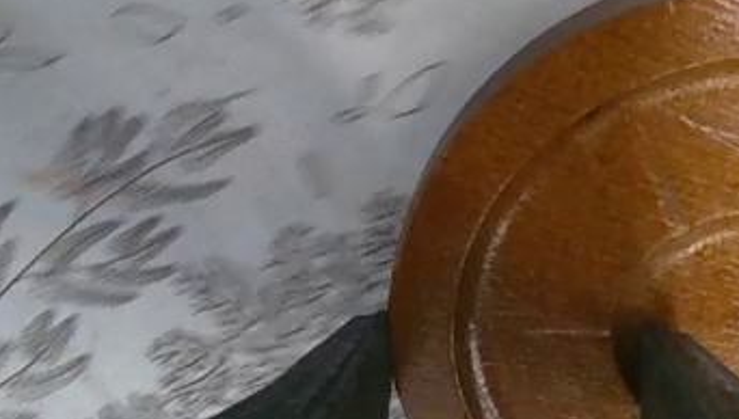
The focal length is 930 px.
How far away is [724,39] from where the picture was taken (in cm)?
11.8

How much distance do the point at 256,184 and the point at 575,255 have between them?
0.165 ft

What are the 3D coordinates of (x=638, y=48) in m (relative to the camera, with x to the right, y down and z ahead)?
(0.036, -0.022, 0.121)

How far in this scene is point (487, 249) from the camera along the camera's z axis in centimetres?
13.7

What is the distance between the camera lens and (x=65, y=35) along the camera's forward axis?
0.470 feet

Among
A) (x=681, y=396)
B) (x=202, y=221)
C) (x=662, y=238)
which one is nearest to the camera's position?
(x=681, y=396)

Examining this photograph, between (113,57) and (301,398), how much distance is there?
62 mm

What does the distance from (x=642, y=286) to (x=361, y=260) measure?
4.5cm

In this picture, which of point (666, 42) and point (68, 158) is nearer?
point (666, 42)

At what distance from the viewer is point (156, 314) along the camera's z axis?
0.162 m

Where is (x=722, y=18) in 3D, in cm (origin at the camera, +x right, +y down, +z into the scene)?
(4.7, -2.5, 11.7)

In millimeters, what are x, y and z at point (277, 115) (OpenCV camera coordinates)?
(-13, -14, 143)

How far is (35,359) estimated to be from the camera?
0.560ft

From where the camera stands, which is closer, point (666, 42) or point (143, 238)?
point (666, 42)

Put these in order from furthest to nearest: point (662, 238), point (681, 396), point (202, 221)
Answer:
point (202, 221)
point (662, 238)
point (681, 396)

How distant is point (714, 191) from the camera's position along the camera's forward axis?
12.8cm

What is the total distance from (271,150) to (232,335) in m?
0.035

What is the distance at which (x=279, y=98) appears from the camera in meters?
0.142

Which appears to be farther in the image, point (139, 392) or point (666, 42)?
point (139, 392)

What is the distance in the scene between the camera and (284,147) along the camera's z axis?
14.5 cm

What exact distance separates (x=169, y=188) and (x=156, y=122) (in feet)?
0.036

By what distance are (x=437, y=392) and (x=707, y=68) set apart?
65 millimetres

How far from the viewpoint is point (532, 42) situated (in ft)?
0.426
